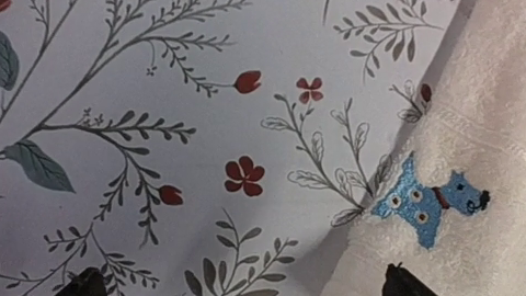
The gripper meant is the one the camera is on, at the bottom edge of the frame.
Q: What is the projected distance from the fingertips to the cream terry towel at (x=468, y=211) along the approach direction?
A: Roughly 4.5 centimeters
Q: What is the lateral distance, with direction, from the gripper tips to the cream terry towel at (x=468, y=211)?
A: 10.0 centimeters right
